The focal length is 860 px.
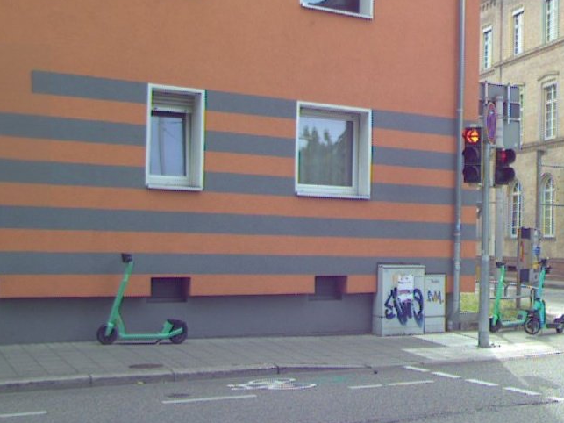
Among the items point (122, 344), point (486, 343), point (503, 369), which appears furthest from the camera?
point (486, 343)

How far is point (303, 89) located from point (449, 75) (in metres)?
2.74

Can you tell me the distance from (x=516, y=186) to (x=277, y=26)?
2898 centimetres

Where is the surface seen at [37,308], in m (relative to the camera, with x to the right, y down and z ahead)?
(-3.16, 1.23, 11.80)

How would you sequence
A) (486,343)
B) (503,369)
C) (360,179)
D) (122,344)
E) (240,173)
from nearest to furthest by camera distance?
(503,369) < (122,344) < (486,343) < (240,173) < (360,179)

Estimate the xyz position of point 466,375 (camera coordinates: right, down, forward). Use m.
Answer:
(2.00, 1.71, 9.17)

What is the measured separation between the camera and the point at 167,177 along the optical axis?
40.4 ft

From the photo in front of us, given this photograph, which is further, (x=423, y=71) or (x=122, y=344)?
(x=423, y=71)

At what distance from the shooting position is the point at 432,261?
14.1 metres

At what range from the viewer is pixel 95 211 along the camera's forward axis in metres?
11.9

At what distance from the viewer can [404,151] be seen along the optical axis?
45.7 ft

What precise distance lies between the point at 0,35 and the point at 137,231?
293 cm

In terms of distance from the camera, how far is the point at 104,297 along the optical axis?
1212cm

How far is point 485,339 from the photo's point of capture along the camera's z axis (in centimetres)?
1259

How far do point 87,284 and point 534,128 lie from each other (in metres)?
30.3

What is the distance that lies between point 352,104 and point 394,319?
3.37m

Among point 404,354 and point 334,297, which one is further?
point 334,297

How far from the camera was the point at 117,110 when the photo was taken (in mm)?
12068

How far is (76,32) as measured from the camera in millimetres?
11876

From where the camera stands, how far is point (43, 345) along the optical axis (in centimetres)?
1085

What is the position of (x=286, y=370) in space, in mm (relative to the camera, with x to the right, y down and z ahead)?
(67, 1725, 9794)

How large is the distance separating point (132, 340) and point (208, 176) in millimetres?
2484

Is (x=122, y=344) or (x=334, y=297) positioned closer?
(x=122, y=344)
